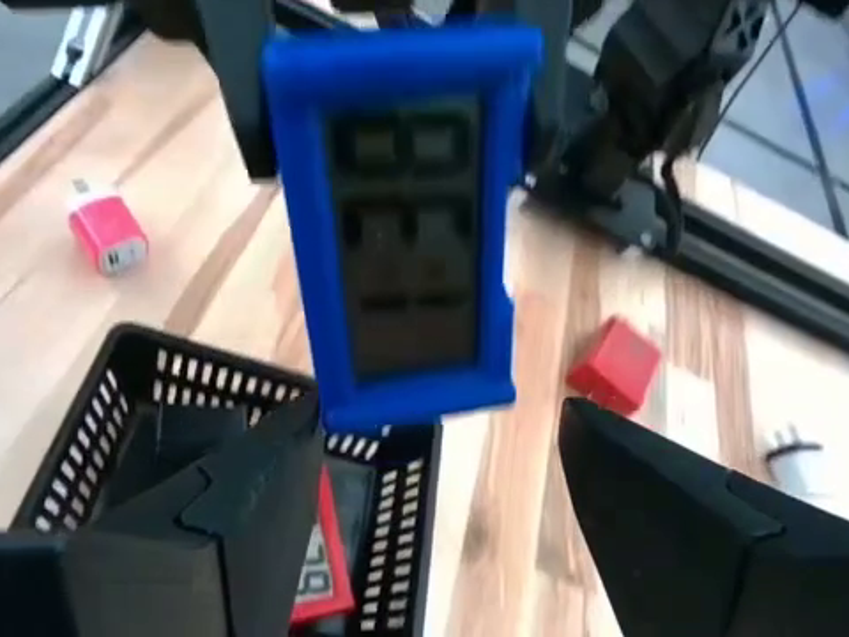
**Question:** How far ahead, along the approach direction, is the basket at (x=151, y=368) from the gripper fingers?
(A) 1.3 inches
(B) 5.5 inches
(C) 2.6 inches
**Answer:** B

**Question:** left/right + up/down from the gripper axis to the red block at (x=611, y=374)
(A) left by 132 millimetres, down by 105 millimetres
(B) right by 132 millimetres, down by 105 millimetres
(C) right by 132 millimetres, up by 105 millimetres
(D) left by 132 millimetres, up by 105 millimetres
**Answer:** B

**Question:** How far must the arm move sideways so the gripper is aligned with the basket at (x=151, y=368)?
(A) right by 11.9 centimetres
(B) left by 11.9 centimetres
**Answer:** B

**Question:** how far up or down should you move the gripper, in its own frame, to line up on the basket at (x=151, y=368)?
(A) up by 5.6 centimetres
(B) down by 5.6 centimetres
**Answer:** B

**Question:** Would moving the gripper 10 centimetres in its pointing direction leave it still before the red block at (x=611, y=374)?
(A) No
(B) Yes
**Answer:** B

